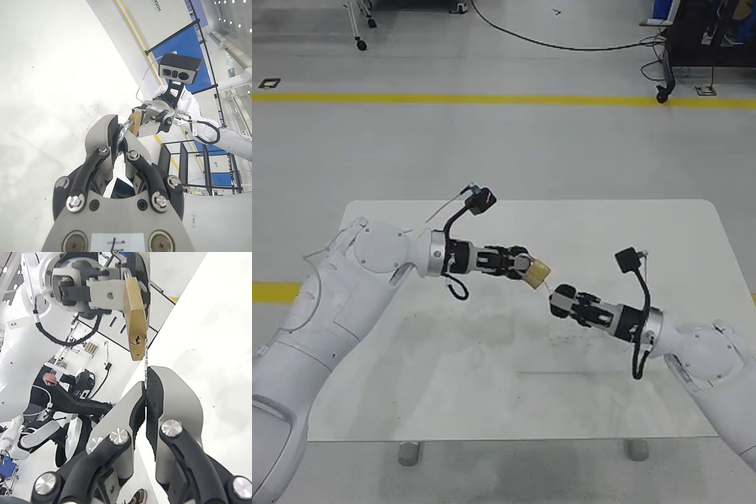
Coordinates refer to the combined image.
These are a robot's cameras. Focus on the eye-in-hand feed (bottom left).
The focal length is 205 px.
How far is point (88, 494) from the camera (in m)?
0.065
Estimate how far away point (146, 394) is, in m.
0.116
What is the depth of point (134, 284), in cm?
13.8
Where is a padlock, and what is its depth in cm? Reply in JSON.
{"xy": [134, 310], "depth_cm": 12.8}
